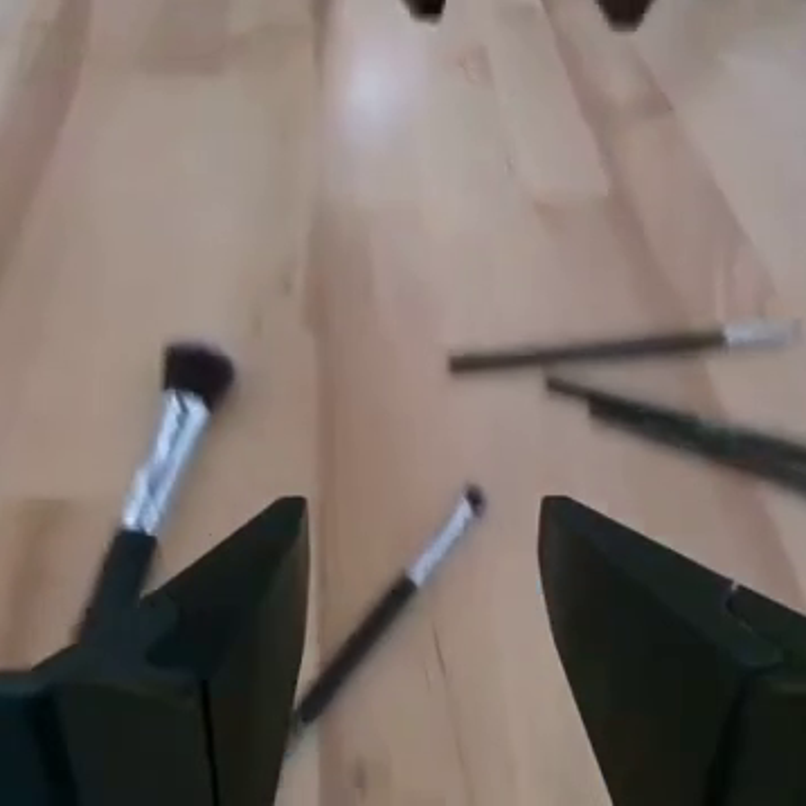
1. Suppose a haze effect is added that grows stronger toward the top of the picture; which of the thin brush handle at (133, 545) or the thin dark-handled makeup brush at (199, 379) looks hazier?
The thin dark-handled makeup brush
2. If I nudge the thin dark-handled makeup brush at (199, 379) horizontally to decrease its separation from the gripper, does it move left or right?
Right
